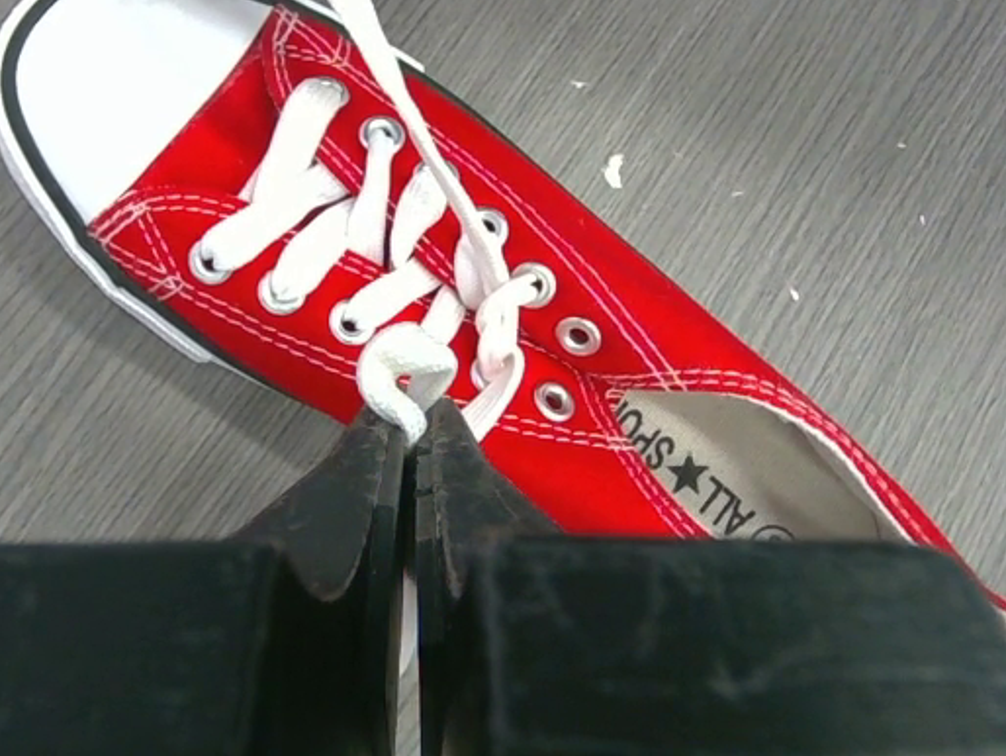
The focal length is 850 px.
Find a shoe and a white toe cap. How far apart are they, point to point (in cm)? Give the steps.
Shoe: pixel (235, 169), depth ≈ 18.6 cm
White toe cap: pixel (137, 42), depth ≈ 18.4 cm
Offset across the image ≈ 3.5 cm
Depth offset = 18.6 - 18.4 = 0.2 cm
Distance = sqrt(offset across the image^2 + depth offset^2) = sqrt(3.5^2 + 0.2^2) = 3.5 cm
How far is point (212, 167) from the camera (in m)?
0.184
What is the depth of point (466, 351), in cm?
17.9
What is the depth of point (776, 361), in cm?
23.8
